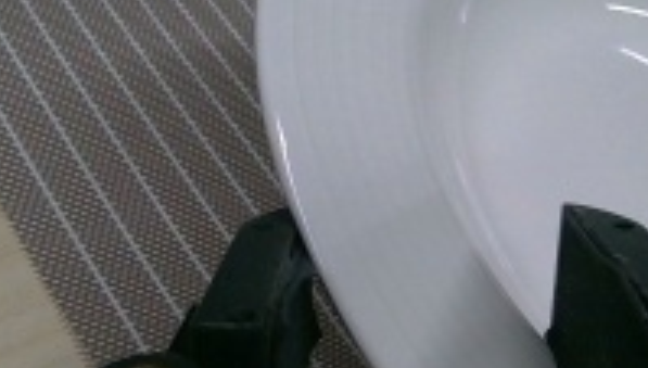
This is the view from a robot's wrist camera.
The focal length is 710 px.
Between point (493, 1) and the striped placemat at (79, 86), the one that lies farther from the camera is the striped placemat at (79, 86).
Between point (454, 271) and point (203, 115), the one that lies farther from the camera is point (203, 115).
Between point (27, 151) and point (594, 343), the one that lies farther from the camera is point (27, 151).
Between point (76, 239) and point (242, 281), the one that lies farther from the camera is point (76, 239).
